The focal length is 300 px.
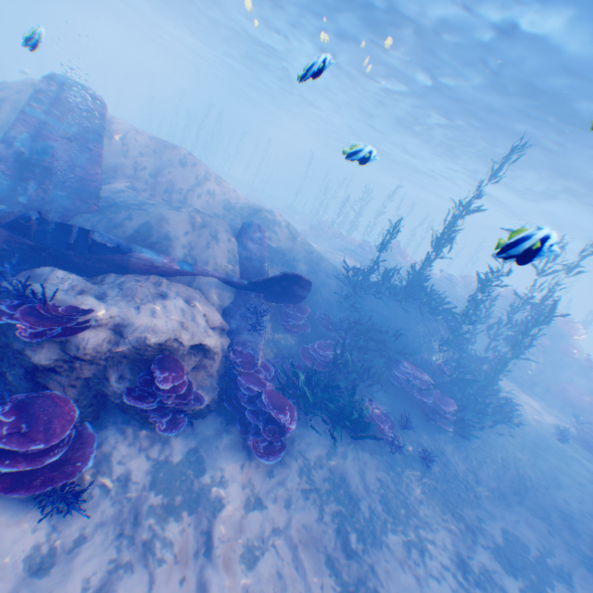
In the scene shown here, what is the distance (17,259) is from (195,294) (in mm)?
3896

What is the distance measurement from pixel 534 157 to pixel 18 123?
27559 mm

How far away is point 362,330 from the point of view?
10641 millimetres

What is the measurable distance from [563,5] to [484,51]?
400cm

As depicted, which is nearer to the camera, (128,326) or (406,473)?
(128,326)

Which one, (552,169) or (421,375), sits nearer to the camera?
(421,375)

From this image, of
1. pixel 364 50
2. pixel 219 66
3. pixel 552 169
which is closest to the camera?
pixel 364 50

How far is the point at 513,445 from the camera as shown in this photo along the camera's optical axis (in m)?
9.73

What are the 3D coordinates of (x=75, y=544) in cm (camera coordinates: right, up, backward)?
(-332, -373, -446)

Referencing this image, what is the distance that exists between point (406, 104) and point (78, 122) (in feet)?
71.8

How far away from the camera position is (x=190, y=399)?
6.40 metres

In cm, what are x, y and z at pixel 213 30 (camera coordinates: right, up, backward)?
(-767, 2464, -2742)

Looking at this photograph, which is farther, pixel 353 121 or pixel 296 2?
pixel 353 121

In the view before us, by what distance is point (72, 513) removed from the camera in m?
4.60

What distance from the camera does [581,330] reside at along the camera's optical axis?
1997 cm

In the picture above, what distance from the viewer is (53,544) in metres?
4.34

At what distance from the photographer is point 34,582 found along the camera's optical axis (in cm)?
395

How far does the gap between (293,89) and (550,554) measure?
3969 cm

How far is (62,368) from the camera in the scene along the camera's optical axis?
514 centimetres

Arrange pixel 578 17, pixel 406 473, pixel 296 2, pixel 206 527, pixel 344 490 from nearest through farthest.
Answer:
pixel 206 527
pixel 344 490
pixel 406 473
pixel 578 17
pixel 296 2

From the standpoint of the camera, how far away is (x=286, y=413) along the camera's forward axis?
6770 millimetres

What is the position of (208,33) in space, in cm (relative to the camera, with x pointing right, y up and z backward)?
(-858, 2575, -2906)

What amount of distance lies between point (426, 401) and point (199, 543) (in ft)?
25.4
